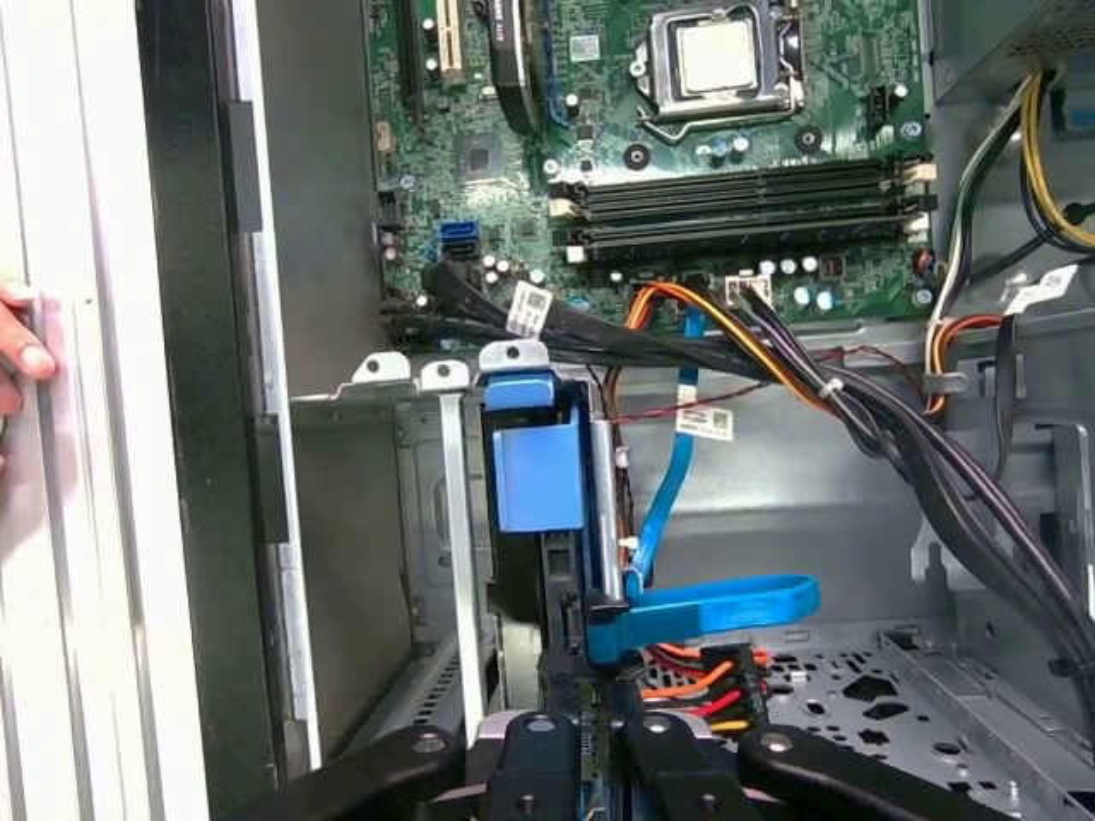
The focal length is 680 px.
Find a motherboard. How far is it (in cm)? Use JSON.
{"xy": [587, 149], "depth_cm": 30.6}
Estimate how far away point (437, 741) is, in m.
0.10
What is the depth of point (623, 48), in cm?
30.4
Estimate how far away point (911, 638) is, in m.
0.31
